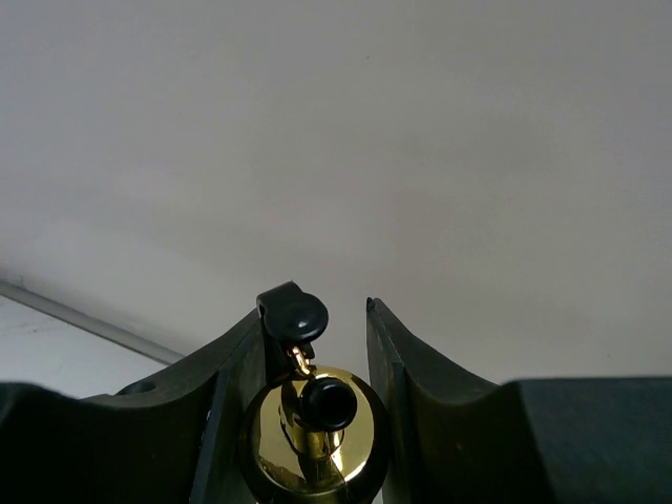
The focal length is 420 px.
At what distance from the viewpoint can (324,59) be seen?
245mm

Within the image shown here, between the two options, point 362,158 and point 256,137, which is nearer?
point 362,158

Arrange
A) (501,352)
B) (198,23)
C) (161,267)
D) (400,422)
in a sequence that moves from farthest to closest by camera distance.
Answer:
1. (161,267)
2. (501,352)
3. (198,23)
4. (400,422)

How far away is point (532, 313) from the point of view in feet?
1.02

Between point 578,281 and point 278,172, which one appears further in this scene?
point 278,172

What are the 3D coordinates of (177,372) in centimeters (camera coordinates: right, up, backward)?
(-3.3, -2.4, -8.5)

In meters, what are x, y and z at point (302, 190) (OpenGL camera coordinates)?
(-0.027, 0.049, -0.318)

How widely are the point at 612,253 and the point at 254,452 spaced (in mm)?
254

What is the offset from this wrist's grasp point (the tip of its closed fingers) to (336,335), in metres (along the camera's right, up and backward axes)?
(0.004, -0.063, -0.276)

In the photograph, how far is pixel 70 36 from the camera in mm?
310

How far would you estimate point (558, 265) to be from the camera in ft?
0.90

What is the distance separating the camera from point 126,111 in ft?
1.11

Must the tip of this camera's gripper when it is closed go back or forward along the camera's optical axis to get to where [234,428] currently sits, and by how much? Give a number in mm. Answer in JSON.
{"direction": "back", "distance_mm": 65}

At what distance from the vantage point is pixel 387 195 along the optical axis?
29.1 cm

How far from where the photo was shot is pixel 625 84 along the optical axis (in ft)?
0.65

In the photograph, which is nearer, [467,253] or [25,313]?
[467,253]

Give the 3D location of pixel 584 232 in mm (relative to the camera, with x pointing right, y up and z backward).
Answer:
(151, 14, -253)

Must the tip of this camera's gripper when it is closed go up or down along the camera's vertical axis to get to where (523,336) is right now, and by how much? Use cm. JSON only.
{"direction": "down", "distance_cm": 4.6}

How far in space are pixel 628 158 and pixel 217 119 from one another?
10.36 inches

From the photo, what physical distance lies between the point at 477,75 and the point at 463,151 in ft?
0.15

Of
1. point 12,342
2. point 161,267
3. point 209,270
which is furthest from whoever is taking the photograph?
point 12,342

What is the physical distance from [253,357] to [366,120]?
0.20 meters

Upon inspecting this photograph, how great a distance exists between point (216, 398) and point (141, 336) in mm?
633

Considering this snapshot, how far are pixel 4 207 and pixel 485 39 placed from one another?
616mm

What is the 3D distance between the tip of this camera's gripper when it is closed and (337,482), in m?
0.07

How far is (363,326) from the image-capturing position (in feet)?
1.30

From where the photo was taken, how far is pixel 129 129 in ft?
1.15
